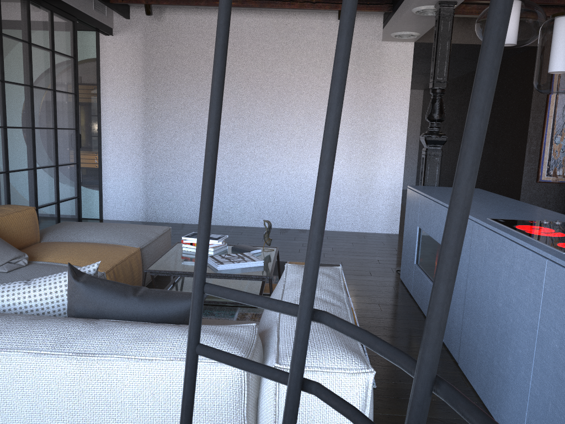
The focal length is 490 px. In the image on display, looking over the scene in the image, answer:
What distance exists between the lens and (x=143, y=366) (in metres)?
1.29

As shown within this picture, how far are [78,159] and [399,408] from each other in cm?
449

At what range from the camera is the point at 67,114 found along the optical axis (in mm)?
5158

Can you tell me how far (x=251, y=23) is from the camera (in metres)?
6.09

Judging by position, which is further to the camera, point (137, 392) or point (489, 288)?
point (489, 288)

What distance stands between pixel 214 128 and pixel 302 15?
609cm

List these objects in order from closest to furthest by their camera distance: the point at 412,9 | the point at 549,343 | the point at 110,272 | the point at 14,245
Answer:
1. the point at 549,343
2. the point at 110,272
3. the point at 14,245
4. the point at 412,9

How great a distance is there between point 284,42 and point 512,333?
494cm

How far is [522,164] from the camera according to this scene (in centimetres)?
628

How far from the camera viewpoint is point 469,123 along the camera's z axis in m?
0.27

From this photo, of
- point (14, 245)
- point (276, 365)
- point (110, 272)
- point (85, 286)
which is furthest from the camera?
point (14, 245)

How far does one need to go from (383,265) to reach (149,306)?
3539 mm

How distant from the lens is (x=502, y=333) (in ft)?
7.01

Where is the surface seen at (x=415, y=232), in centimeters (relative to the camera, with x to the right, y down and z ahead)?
(105, 13, 386)

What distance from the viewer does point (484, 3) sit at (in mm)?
5315

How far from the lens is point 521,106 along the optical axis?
21.0ft

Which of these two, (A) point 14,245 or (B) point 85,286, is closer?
(B) point 85,286

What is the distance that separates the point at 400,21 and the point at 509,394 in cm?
404

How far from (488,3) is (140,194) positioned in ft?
15.6

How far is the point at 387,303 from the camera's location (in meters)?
3.69

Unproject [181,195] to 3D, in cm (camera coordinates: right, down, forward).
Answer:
(-133, -26, 648)

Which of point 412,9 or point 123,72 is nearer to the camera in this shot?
point 412,9

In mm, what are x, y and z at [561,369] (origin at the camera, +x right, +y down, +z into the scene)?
(944, 520, 1654)
